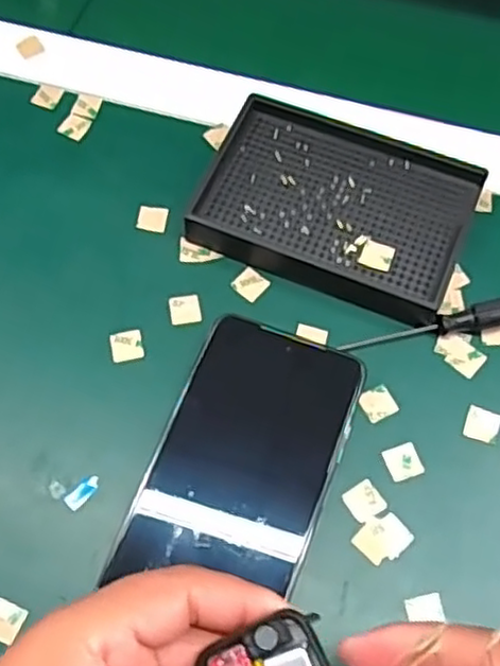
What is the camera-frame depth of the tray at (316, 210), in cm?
38.9
